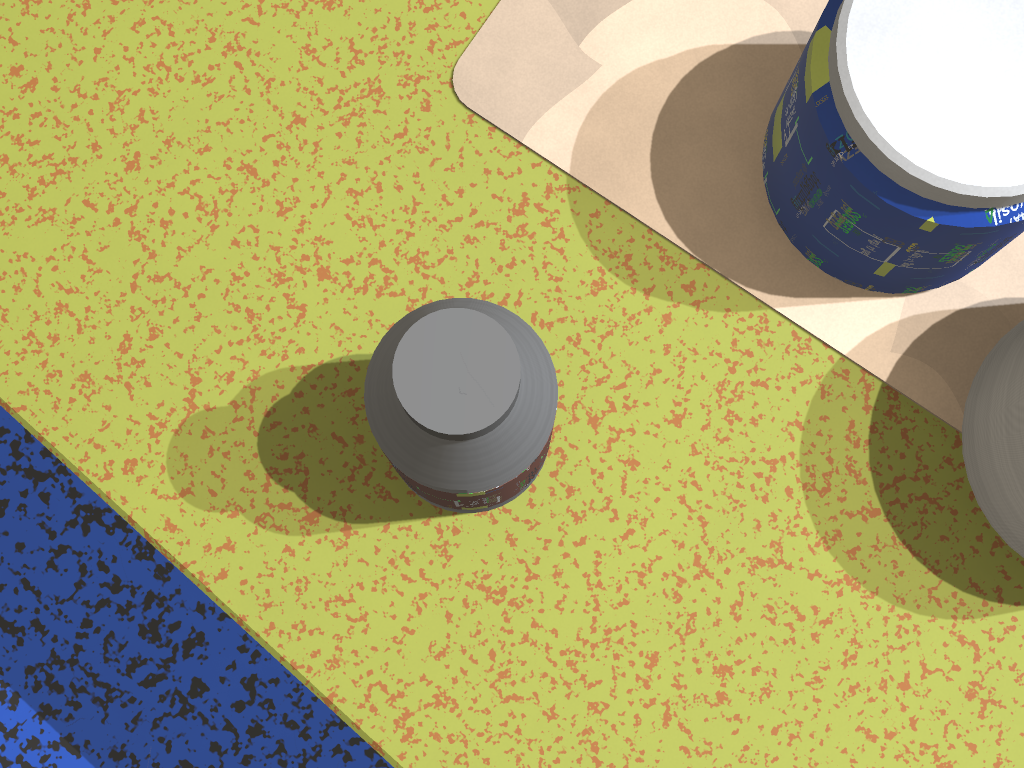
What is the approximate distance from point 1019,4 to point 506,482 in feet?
0.574

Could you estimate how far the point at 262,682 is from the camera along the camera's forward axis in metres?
1.110

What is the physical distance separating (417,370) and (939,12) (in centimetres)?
15.6

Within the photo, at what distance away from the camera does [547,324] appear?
1.737 feet

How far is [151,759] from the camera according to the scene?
1.103m

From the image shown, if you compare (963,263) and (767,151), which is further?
(767,151)

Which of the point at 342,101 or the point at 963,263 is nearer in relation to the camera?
the point at 963,263

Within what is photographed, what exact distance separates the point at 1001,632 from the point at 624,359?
139 millimetres

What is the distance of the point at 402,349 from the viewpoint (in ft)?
1.326

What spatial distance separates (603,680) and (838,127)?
0.180 meters

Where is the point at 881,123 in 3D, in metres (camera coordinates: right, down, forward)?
(0.090, -0.063, 0.421)

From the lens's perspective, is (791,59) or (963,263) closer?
(963,263)

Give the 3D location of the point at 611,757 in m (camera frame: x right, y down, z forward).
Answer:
(0.029, 0.110, 0.511)

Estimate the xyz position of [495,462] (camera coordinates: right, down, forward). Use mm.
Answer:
(-4, 19, 429)

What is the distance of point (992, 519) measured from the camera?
0.514m

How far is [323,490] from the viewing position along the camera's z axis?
0.522 meters

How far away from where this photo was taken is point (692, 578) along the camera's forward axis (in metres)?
0.518

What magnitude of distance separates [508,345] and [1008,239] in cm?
15.3

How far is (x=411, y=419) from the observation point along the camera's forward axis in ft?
1.351

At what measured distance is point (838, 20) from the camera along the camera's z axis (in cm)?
42.7

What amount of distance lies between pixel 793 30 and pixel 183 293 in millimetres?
206
